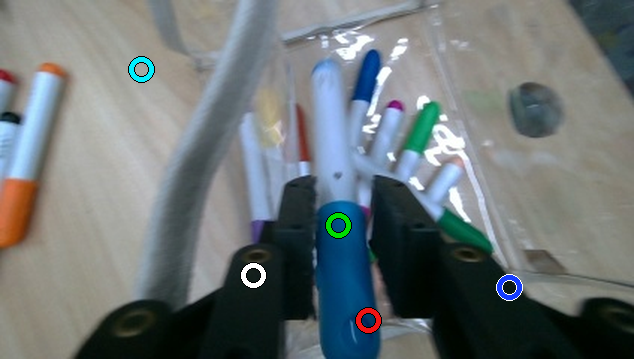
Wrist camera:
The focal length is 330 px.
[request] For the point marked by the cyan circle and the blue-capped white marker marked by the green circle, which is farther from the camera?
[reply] It's the point marked by the cyan circle.
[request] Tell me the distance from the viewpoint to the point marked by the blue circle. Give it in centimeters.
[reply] Looks like 6.0 centimeters.
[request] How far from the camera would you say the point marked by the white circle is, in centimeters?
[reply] I'd estimate 6.4 centimeters.
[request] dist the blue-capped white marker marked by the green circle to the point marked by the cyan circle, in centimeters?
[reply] Roughly 23.8 centimeters.
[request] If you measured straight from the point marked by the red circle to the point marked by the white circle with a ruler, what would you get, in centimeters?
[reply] About 3.5 centimeters.
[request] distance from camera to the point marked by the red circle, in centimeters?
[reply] The depth is 8.1 centimeters.
